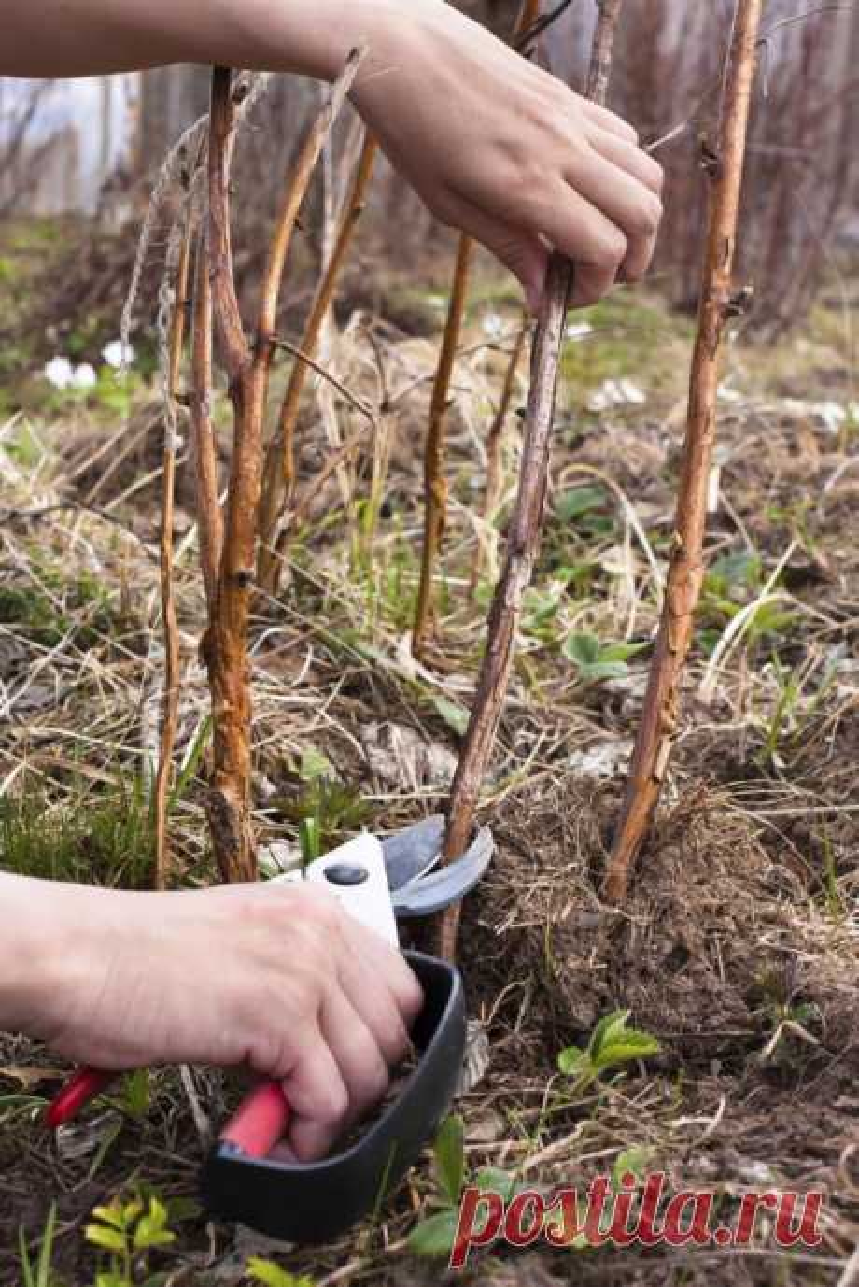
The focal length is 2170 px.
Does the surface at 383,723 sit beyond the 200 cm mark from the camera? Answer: no
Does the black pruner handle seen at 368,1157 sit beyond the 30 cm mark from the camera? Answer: yes
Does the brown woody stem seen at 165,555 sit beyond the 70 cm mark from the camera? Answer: yes
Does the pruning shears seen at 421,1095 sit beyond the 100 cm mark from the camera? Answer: no
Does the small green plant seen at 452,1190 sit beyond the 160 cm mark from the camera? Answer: no
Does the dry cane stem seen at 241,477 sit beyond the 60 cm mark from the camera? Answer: yes
